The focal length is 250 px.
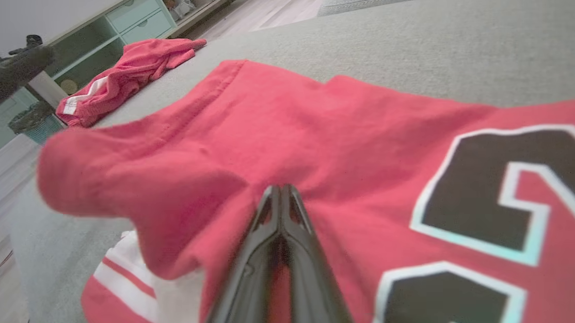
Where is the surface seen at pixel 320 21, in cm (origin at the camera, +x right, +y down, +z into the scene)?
(4.2, -17.7, 32.8)

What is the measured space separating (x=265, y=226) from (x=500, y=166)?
0.237ft

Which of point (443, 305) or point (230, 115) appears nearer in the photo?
point (443, 305)

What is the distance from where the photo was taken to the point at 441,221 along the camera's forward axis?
0.244 feet

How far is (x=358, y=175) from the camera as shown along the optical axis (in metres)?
0.097

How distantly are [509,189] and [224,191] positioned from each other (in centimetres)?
9.1

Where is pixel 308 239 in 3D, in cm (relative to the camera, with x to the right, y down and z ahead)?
(0.6, 2.3, 7.4)

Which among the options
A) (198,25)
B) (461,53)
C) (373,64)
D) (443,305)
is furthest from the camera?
(198,25)

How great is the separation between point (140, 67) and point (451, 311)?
48.4 cm

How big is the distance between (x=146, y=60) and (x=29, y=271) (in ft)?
1.123

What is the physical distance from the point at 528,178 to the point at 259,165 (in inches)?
3.52

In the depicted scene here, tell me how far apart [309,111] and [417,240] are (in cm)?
6.9

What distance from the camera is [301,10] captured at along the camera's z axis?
1731mm

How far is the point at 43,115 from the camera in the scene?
1.642m

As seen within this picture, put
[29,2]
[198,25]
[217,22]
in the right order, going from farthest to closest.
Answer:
[198,25], [217,22], [29,2]

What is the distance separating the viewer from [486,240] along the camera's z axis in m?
0.067

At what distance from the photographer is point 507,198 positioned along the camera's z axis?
6.8 cm

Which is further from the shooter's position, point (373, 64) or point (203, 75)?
point (203, 75)

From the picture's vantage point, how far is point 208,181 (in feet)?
0.325

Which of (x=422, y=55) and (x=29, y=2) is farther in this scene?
(x=29, y=2)

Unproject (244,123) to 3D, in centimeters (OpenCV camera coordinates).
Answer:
(-2.2, -2.0, 13.3)

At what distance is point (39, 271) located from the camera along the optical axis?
0.202m

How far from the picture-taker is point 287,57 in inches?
10.47
